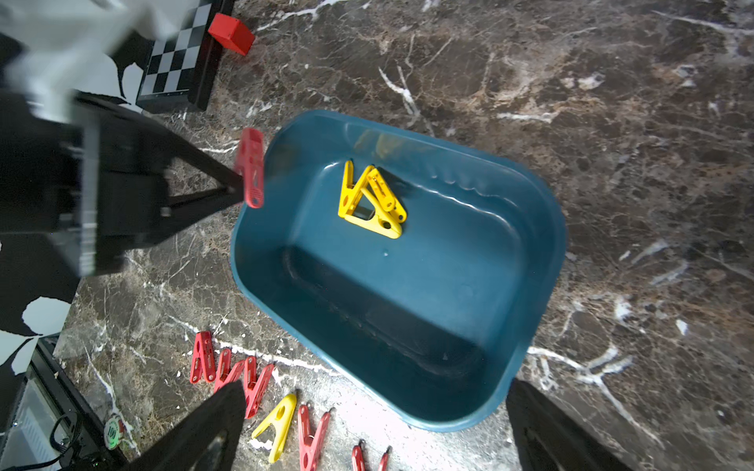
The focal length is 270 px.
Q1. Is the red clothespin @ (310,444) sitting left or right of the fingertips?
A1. Left

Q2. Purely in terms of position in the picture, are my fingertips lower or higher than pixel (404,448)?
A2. Higher

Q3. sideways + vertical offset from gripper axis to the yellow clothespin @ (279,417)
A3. Left by 9.4 centimeters, down by 17.3 centimeters

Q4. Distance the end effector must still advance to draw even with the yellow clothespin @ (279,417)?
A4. 9.8 centimeters

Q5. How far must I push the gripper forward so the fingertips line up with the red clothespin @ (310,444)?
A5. 8.0 centimeters

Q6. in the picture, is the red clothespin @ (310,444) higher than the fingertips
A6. No

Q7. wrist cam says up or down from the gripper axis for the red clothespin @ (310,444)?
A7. Down

